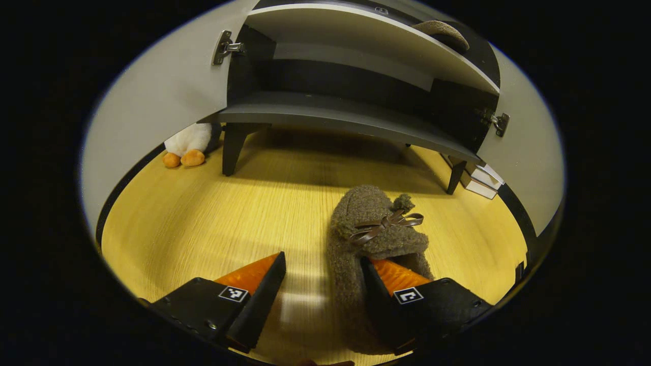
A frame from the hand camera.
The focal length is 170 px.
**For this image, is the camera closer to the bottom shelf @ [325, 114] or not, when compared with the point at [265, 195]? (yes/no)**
Yes

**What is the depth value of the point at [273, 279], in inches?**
4.0 inches

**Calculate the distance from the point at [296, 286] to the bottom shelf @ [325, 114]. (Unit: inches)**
8.8 inches

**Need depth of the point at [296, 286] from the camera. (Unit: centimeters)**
13.2 centimeters

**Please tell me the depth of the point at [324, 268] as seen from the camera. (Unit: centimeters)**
15.4 centimeters

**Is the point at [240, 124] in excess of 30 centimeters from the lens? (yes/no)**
No

